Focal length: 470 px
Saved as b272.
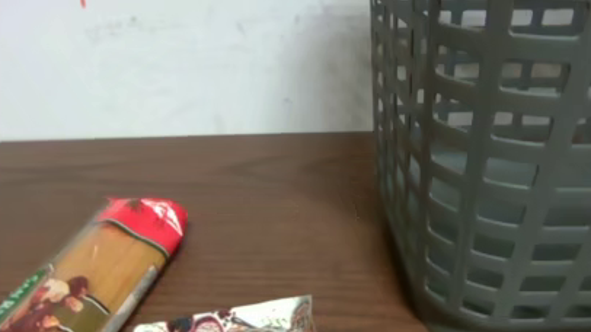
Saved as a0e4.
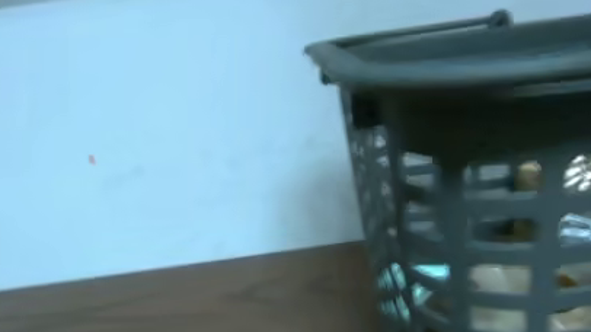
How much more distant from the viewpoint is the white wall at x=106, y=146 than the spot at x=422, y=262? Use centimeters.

37.7 centimeters

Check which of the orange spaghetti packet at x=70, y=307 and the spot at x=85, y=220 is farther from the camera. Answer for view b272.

The spot at x=85, y=220

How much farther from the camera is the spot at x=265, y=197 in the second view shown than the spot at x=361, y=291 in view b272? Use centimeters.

27.8 centimeters

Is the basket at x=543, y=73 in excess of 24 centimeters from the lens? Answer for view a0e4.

Nope

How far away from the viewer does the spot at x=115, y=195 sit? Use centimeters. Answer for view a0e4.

61.5 centimeters

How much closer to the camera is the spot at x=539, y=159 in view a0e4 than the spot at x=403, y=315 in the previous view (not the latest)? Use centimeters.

16.3 centimeters

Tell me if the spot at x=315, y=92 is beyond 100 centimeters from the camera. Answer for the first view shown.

Nope

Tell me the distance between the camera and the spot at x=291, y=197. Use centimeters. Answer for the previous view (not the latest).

48.6 centimeters

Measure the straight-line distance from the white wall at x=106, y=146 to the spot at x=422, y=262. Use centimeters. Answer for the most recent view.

48.6 centimeters

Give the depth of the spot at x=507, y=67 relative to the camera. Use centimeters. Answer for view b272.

20.3 centimeters

